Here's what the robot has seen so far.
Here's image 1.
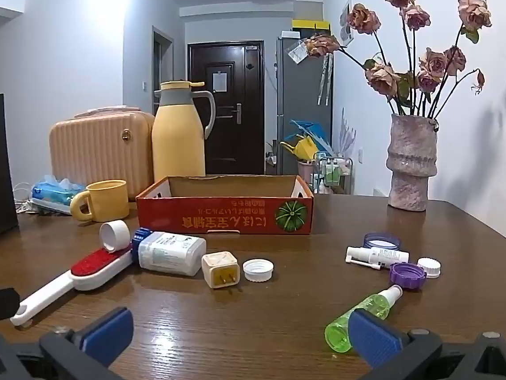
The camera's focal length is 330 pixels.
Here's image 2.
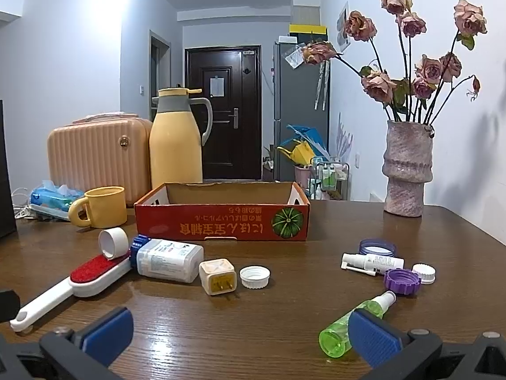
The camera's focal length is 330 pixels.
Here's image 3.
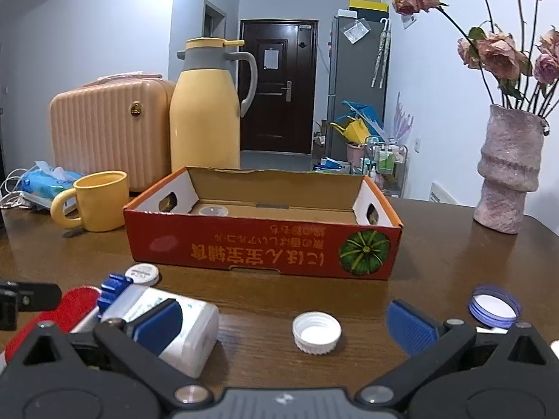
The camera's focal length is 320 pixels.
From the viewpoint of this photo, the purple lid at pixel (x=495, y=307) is 12 in away.
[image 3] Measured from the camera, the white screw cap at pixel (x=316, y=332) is 10 in away.
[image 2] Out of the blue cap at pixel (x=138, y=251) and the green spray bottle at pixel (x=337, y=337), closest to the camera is the green spray bottle.
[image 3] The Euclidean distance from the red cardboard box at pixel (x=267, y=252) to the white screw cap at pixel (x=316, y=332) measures 5 in.
